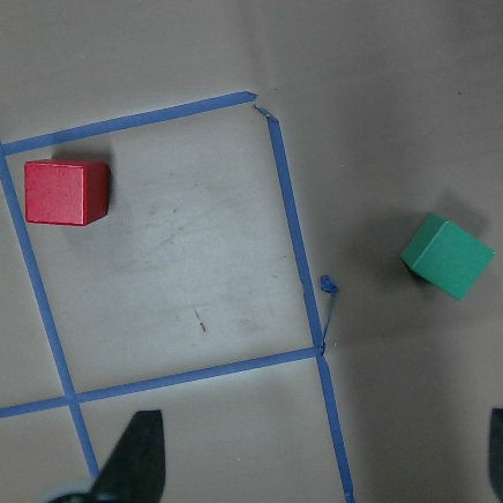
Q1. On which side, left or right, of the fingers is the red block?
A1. Left!

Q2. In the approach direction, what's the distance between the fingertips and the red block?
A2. The red block: 10.5 inches.

